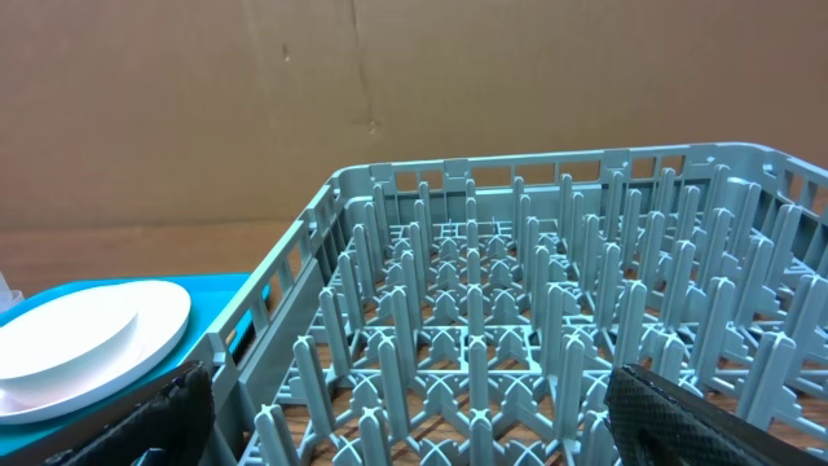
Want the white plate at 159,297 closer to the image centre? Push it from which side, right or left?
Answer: Left.
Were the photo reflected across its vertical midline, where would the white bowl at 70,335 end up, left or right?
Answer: Right.
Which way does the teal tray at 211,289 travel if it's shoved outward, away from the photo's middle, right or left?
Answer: Left.
